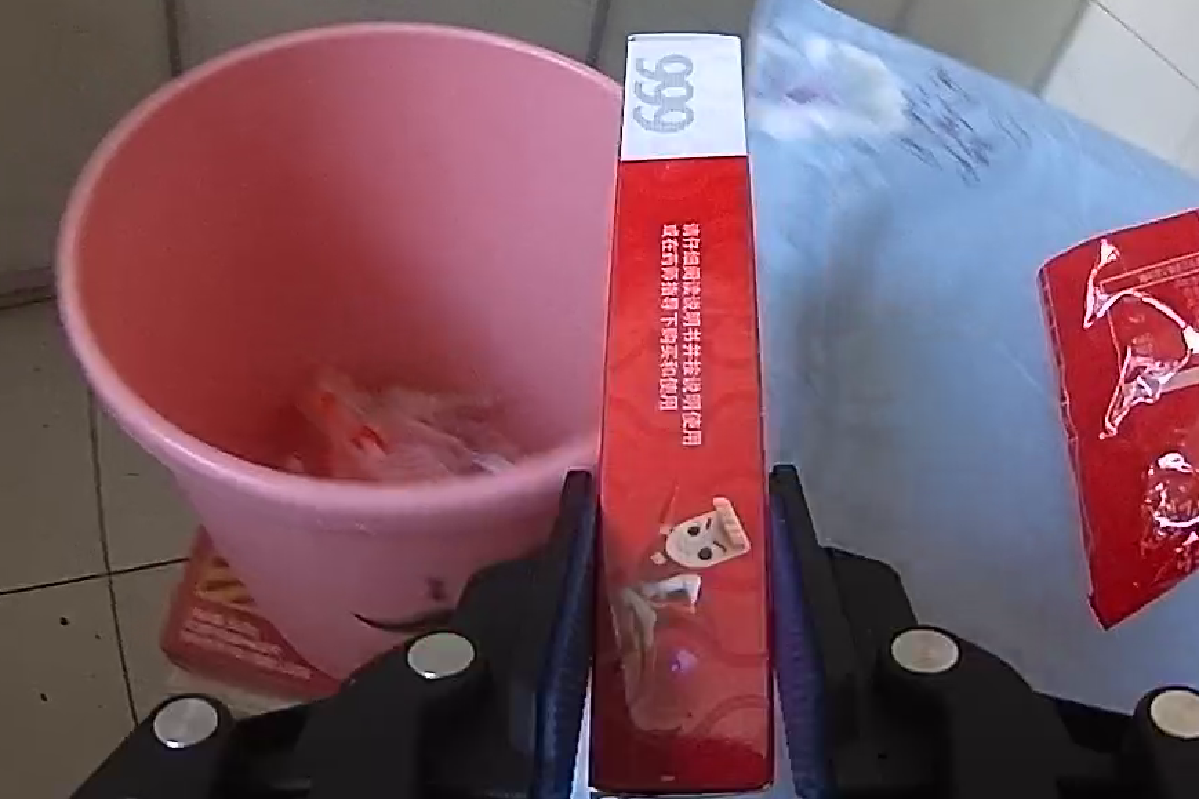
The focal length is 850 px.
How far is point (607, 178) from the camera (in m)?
0.335
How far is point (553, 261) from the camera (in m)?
0.376
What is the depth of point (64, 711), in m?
0.468
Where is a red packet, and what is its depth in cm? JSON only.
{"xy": [679, 638], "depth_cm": 10.4}
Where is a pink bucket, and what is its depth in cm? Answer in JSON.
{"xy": [373, 202], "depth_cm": 36.8}
